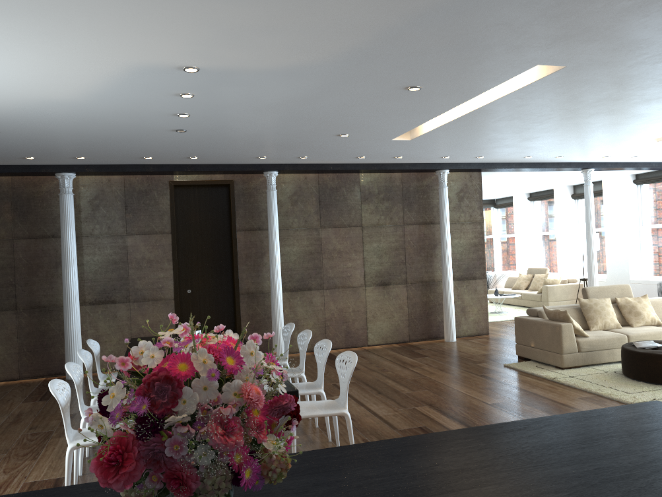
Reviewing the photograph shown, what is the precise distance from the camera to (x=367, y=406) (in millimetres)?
6077

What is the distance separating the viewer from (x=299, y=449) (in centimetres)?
484

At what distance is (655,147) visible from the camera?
9.14 metres

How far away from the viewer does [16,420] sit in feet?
20.2

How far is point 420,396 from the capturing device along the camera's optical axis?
20.9 ft

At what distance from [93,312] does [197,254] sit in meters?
1.74

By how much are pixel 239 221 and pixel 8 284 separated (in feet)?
11.2

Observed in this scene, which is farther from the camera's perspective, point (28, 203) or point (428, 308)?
point (428, 308)

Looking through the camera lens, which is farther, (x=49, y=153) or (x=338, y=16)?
(x=49, y=153)

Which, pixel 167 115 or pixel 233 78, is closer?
pixel 233 78

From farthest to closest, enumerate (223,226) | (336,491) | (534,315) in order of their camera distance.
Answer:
1. (223,226)
2. (534,315)
3. (336,491)

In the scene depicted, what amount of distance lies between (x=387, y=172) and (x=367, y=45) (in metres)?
5.93

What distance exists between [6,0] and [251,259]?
642 centimetres

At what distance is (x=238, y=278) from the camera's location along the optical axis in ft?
30.1

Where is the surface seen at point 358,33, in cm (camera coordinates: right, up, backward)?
(17, 136, -371)

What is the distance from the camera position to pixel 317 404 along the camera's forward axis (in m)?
4.57

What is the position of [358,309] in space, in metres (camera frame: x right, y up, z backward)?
(0.46, -1.01, -9.73)

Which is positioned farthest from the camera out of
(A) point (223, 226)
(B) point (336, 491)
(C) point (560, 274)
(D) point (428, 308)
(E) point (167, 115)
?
(C) point (560, 274)

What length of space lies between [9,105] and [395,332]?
22.3 feet

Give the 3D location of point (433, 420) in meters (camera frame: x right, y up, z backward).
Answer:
(0.95, -1.61, -5.47)

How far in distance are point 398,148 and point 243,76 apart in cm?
398

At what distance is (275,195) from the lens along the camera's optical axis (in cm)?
909

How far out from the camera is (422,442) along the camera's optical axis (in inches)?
82.0
